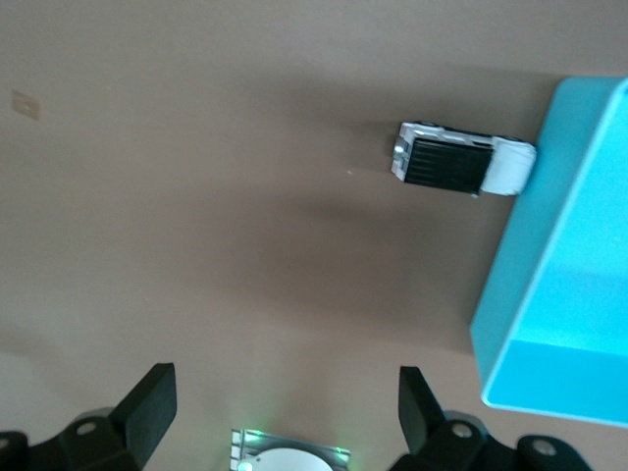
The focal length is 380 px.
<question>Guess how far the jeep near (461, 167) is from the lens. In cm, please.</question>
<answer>33.2 cm</answer>
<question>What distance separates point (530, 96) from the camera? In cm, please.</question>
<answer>34.7 cm</answer>
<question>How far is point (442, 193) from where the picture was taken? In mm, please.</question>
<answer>398 mm</answer>
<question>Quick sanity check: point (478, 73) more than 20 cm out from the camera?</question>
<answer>yes</answer>
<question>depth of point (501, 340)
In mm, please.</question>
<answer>367 mm</answer>
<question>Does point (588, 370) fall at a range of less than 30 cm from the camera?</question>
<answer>no</answer>
